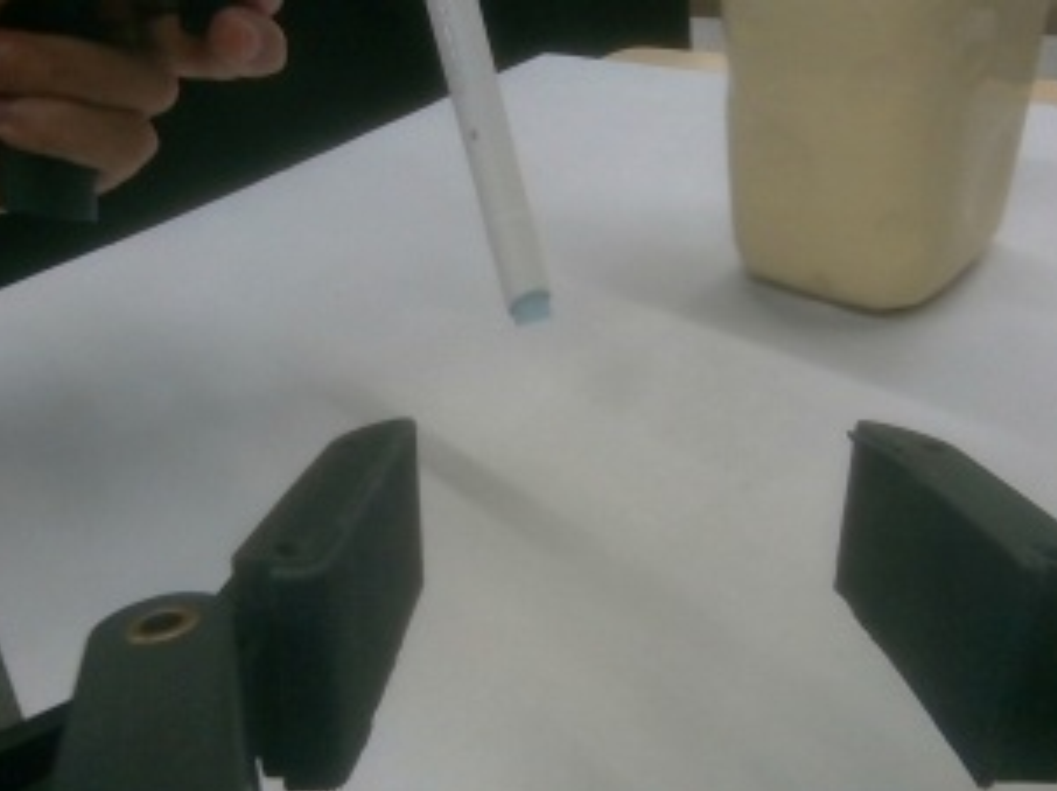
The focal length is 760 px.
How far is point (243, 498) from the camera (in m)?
0.26
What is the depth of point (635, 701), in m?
0.18
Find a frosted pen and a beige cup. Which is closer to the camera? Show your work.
Frosted pen: at (488, 176), depth ~ 19.2 cm
Beige cup: at (880, 85), depth ~ 22.3 cm
Depths: 19.2 < 22.3
Answer: frosted pen
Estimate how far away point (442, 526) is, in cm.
23.4
